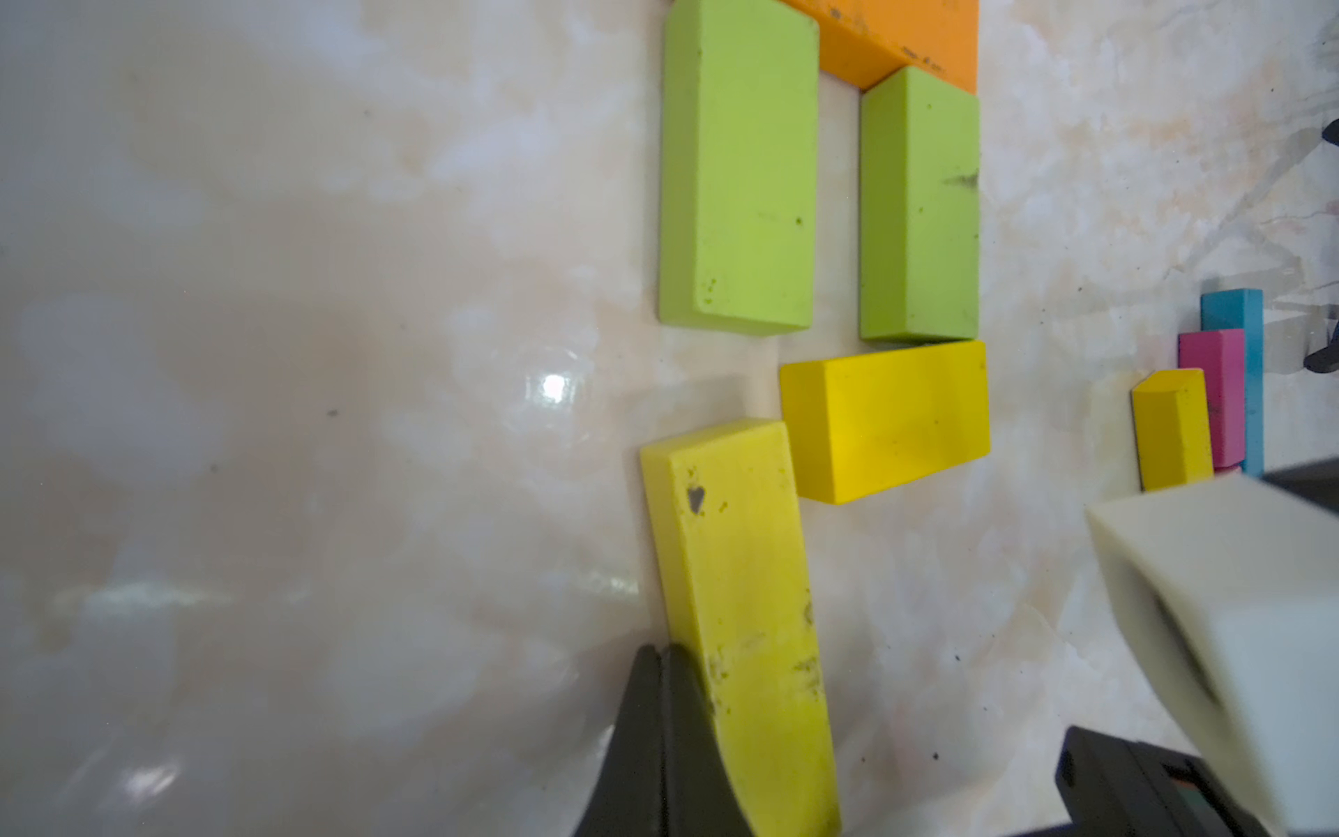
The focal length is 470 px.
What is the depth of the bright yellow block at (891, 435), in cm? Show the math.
Actual span ~ 3.0 cm
Edge pixels: (879, 352), (899, 486)
Span in pixels = sqrt((899 - 879)**2 + (486 - 352)**2) = 135 px
Distance = focal length * actual span / span in pixels = 470 * 3.0 / 135 = 10.4 cm
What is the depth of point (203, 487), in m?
0.066
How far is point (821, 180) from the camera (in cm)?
11.8
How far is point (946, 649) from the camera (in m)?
0.145
